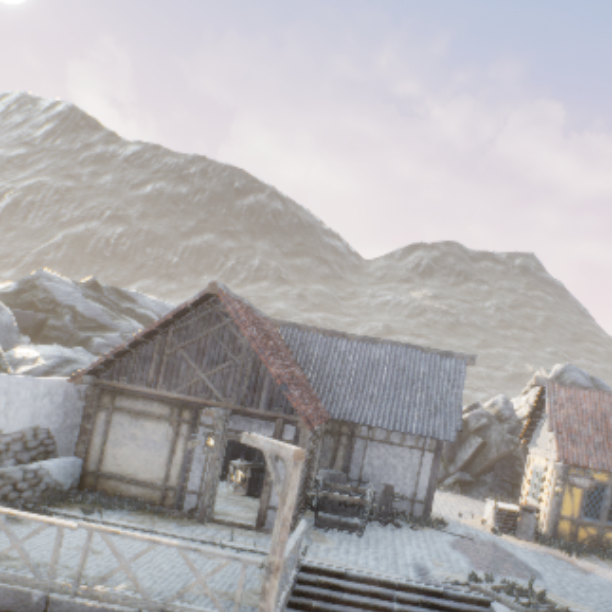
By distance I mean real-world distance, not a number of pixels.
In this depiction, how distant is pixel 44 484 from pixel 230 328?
18.8 feet

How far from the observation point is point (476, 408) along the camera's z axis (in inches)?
1222

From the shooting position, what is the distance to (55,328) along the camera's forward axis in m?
33.0

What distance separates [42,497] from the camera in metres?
14.7

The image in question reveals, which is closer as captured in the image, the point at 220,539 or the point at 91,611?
the point at 91,611

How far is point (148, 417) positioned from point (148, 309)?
70.0ft

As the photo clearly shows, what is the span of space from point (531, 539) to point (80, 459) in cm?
1457

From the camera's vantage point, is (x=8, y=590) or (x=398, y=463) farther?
(x=398, y=463)

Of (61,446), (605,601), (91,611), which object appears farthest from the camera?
(61,446)

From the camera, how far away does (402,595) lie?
494 inches

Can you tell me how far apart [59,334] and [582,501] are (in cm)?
2632

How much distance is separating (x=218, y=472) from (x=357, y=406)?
6134 mm

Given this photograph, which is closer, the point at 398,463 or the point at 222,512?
the point at 222,512

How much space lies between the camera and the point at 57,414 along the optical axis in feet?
52.1

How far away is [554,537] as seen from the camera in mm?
19535

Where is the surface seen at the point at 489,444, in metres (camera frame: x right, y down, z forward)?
(9.29, 7.08, 28.87)

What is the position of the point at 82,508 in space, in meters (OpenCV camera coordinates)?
(-5.06, 4.80, 14.29)

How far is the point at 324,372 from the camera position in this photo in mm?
21493

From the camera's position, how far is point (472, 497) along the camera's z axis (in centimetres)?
2742

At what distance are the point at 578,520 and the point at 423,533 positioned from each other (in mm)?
5987

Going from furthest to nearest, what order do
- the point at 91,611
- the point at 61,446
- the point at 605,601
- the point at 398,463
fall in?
the point at 398,463
the point at 61,446
the point at 605,601
the point at 91,611

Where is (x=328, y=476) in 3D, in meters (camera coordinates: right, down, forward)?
(0.82, 5.66, 19.24)

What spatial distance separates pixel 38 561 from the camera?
11.1 metres
